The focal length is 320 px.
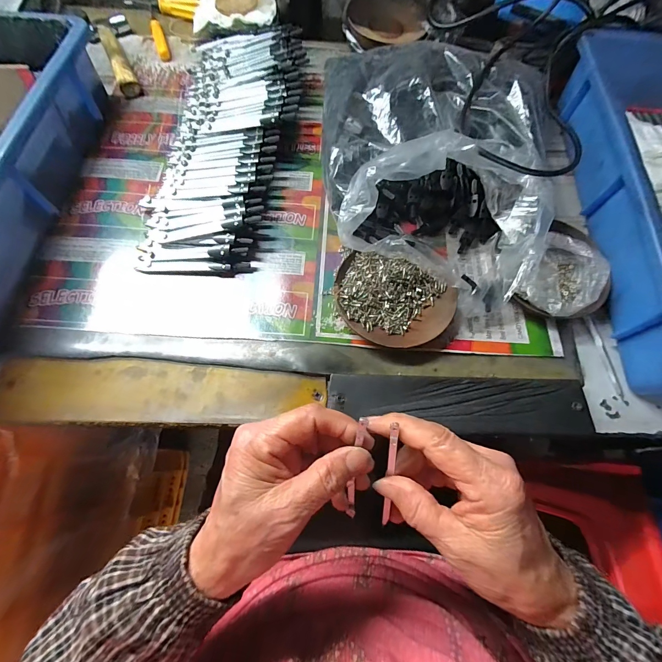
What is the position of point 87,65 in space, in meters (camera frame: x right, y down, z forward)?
(-0.274, -0.299, 0.363)

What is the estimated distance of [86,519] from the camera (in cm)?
53.6

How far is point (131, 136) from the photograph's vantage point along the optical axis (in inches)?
15.50

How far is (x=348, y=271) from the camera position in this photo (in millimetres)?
321

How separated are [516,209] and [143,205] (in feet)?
1.270

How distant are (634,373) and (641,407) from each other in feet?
0.103

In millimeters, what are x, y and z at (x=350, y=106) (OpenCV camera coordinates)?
(22, -253, 362)

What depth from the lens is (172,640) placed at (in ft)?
0.571

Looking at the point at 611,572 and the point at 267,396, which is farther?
the point at 611,572

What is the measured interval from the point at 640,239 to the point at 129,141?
55.3 centimetres

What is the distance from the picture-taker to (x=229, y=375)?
0.293 meters

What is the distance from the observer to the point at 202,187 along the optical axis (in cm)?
34.5

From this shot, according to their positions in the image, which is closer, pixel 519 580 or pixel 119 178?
pixel 519 580

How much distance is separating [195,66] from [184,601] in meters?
0.587

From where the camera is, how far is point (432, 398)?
0.283 metres

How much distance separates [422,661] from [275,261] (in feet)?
1.123

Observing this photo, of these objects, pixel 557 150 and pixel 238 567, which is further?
pixel 557 150

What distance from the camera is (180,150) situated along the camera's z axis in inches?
14.66

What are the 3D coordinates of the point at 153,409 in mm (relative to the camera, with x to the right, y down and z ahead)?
(-153, 68, 278)

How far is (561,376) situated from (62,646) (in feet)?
1.391

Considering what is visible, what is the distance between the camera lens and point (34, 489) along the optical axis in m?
0.440

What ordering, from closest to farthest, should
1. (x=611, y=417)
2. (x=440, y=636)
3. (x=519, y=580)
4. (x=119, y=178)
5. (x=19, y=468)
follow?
(x=519, y=580)
(x=440, y=636)
(x=611, y=417)
(x=119, y=178)
(x=19, y=468)

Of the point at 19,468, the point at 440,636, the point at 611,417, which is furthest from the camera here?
the point at 19,468
